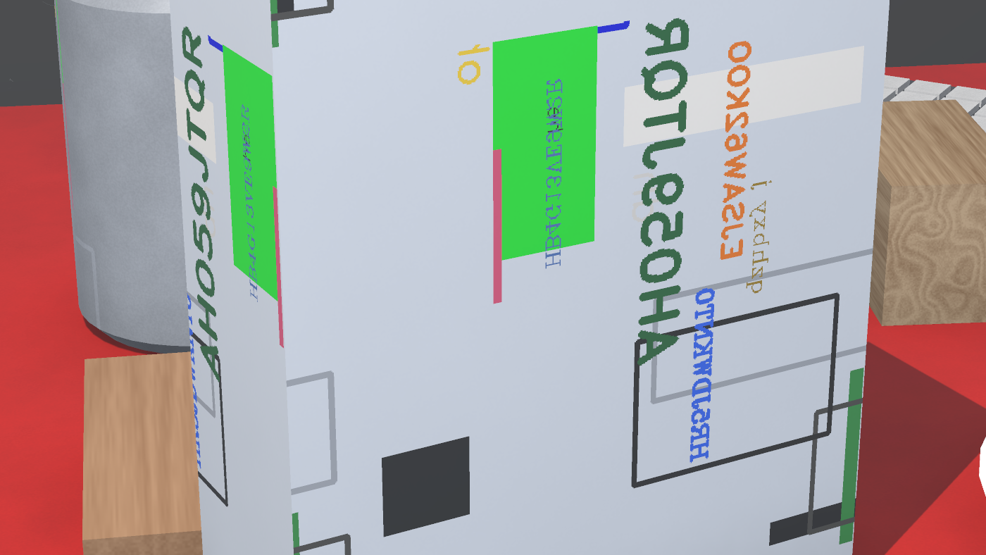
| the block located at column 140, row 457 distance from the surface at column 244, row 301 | 12.1 cm |
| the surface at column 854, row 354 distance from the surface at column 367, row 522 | 14.2 cm |
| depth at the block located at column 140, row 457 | 61.1 cm |
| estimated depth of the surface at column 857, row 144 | 55.1 cm |
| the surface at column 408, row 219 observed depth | 49.4 cm |
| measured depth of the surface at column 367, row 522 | 51.6 cm |
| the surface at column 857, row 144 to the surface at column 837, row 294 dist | 4.0 cm |
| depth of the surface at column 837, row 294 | 56.5 cm |
